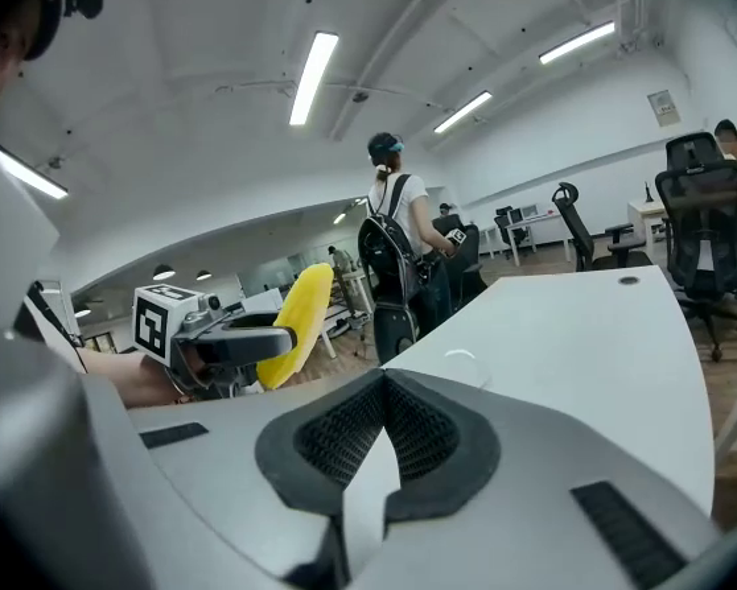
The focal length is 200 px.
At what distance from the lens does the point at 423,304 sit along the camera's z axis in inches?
39.50

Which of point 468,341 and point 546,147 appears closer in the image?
point 468,341

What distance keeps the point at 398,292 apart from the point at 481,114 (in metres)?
4.572

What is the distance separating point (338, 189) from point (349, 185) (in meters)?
0.253

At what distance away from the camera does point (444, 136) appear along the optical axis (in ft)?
12.073

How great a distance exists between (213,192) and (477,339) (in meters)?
3.893

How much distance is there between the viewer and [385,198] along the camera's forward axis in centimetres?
92.8

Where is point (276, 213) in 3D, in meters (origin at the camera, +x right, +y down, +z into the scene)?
(-1.567, -1.341, 3.056)

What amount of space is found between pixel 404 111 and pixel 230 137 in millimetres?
3210

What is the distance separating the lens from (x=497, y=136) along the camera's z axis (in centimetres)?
293.4

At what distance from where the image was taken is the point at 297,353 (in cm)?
18.9

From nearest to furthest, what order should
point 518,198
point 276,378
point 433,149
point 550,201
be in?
1. point 276,378
2. point 550,201
3. point 518,198
4. point 433,149

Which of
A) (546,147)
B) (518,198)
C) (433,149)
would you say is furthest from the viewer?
(433,149)

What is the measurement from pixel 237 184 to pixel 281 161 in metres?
0.878

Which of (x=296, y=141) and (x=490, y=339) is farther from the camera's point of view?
(x=296, y=141)

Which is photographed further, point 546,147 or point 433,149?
point 433,149

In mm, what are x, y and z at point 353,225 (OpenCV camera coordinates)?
(-458, -2010, 5529)

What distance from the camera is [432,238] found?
0.923 metres

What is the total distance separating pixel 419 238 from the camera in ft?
3.217

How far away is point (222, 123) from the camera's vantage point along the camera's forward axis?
2.037 meters

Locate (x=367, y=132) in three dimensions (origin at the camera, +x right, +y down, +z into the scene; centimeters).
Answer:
(-7.2, -333.7, 335.4)

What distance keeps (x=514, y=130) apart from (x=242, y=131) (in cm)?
508.1

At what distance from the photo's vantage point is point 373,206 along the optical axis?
1020mm
